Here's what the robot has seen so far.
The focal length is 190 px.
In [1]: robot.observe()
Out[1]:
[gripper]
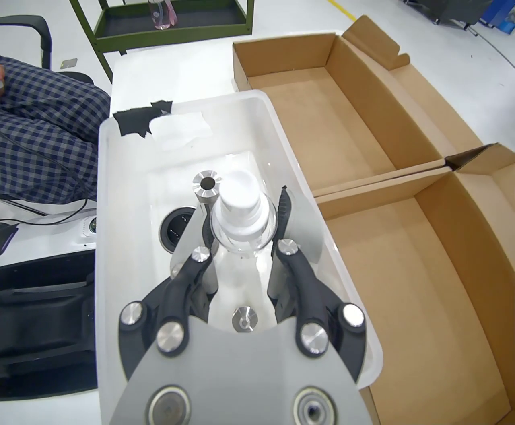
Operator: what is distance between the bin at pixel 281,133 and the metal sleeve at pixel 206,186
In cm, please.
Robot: 10.5
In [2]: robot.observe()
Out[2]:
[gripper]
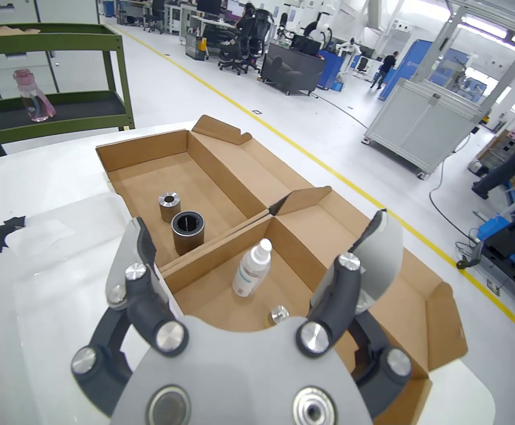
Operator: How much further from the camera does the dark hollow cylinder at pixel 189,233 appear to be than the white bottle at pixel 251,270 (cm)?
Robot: 4.5
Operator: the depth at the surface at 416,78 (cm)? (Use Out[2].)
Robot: 187.3
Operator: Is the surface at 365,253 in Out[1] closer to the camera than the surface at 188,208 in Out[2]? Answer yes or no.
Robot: yes
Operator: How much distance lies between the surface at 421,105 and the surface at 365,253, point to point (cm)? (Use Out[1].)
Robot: 39.3
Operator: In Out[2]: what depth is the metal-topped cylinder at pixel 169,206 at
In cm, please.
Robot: 34.3
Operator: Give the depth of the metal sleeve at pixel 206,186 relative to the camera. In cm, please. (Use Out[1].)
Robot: 23.0
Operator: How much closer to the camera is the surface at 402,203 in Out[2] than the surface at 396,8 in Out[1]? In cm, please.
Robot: 33.4
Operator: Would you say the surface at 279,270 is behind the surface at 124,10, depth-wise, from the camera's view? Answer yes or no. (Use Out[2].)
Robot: no
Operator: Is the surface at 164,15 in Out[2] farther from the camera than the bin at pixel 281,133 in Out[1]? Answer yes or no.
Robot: yes
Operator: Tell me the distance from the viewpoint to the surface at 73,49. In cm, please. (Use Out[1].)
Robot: 140.1
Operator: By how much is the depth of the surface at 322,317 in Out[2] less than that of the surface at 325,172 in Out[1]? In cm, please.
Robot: 23.3
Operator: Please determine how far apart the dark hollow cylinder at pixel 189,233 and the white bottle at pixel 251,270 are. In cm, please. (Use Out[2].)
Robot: 11.3
